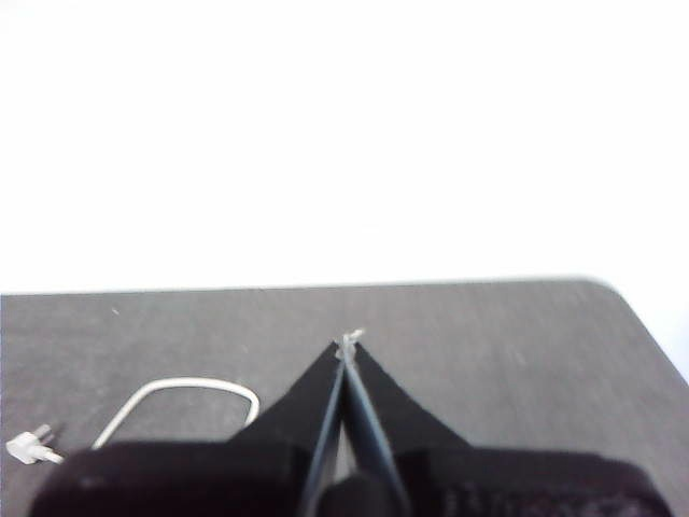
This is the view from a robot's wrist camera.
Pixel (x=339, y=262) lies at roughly 75.9cm from the camera.
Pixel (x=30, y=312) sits 72.7cm from the camera.
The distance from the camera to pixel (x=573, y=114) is 64.2cm.
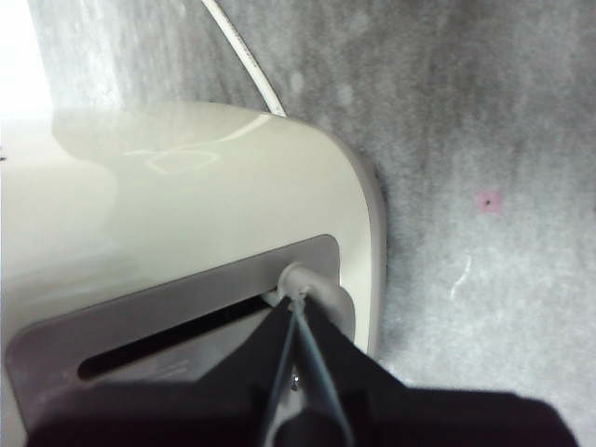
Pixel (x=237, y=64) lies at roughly 28.1cm from the camera.
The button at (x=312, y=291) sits 13.3cm from the camera.
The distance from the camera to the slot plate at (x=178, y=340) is 13.5cm.
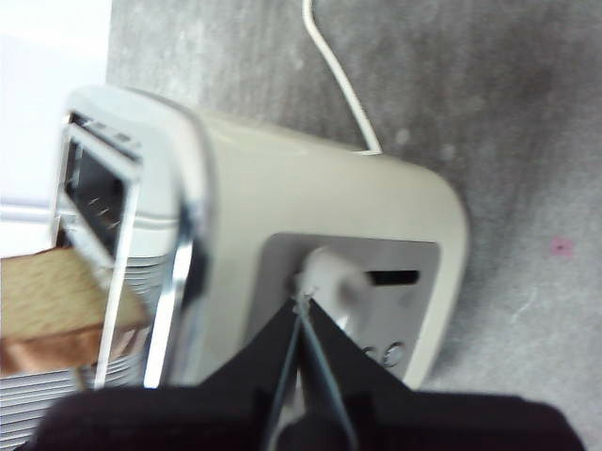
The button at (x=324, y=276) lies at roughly 16.4cm from the camera.
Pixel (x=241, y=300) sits 14.9cm from the camera.
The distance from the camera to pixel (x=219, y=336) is 14.9cm.
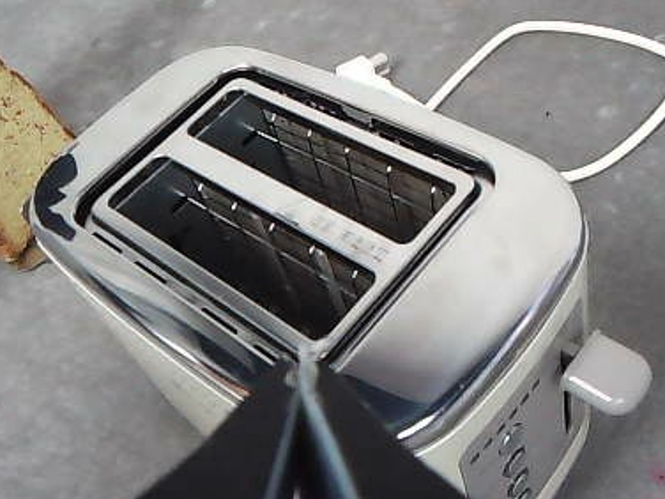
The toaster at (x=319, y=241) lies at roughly 32.2cm from the camera.
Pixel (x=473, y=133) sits 34.2cm from the camera.
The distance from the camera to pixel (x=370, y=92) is 37.2cm.
